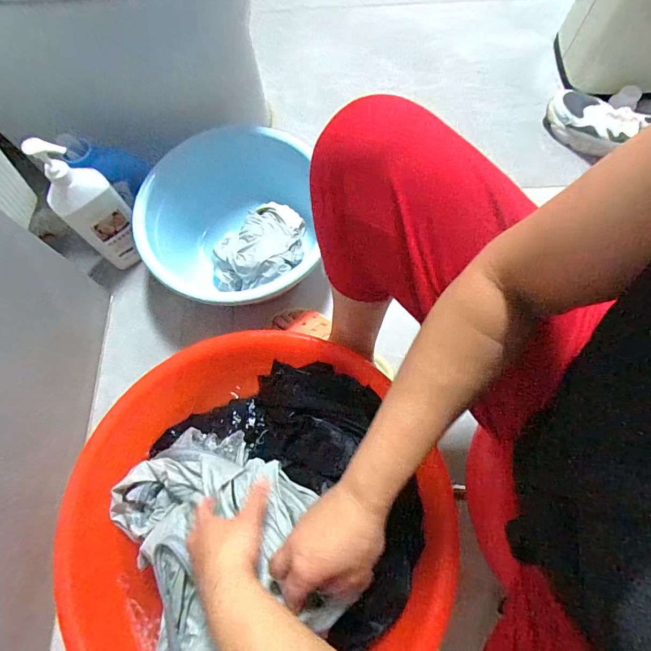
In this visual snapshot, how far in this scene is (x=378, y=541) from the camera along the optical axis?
12.94 inches

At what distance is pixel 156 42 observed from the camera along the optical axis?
0.623 meters

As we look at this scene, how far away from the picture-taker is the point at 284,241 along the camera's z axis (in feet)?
2.364

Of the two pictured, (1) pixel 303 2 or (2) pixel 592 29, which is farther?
(1) pixel 303 2

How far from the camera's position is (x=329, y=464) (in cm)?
50.8

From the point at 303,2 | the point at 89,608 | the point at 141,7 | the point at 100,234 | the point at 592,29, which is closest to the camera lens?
the point at 89,608

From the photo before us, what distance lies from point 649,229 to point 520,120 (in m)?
0.862

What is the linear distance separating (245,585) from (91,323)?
570 mm

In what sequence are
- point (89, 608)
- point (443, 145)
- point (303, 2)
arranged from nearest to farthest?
point (443, 145) → point (89, 608) → point (303, 2)

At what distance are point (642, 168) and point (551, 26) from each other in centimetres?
122.4

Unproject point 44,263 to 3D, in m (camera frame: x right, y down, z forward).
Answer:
(-0.452, -0.100, 0.632)

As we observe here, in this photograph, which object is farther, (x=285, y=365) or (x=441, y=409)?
(x=285, y=365)

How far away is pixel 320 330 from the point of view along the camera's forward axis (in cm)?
70.6

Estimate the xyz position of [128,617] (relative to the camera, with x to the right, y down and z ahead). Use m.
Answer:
(-0.269, 0.398, 0.537)

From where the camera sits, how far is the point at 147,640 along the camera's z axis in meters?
0.525

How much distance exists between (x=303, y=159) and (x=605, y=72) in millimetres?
799

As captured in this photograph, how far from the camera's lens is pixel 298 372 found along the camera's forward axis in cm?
59.1

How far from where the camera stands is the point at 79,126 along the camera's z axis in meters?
0.660

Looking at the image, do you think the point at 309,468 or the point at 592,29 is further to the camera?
the point at 592,29

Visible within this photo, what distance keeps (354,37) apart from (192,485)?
4.339ft

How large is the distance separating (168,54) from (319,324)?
20.60 inches

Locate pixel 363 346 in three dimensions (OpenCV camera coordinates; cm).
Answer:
(5.6, 3.1, 58.5)

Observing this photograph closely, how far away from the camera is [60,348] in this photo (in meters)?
0.676
